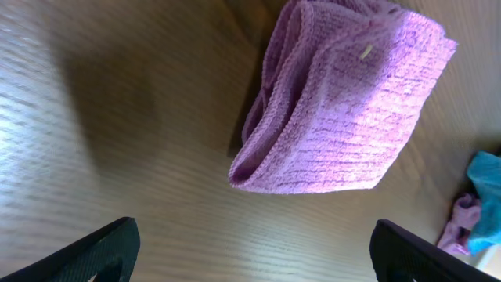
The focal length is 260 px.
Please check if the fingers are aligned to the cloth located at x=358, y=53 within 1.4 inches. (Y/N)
N
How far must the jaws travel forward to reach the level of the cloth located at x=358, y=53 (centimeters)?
4.5 centimeters
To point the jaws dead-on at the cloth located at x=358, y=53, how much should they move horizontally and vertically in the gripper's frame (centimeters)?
right 4.7 centimeters; up 5.8 centimeters
